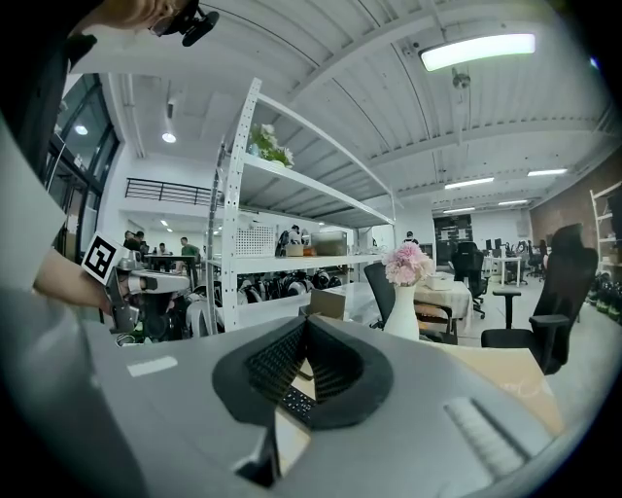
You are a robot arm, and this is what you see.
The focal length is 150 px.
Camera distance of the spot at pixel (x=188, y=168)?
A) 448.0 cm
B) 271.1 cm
A
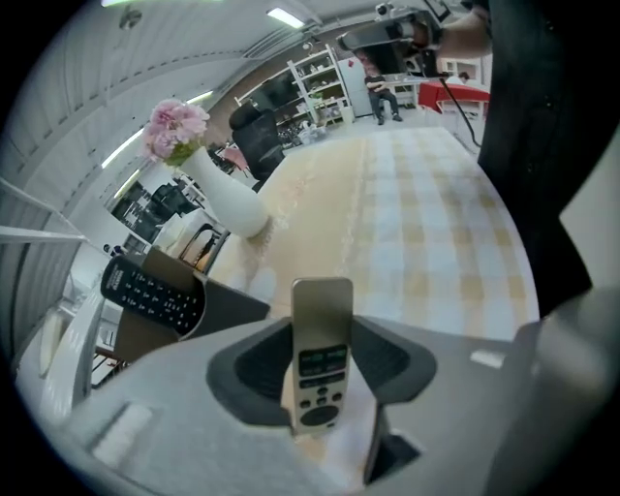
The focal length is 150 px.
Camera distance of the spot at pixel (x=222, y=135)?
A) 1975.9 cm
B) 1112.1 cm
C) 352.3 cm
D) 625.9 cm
C
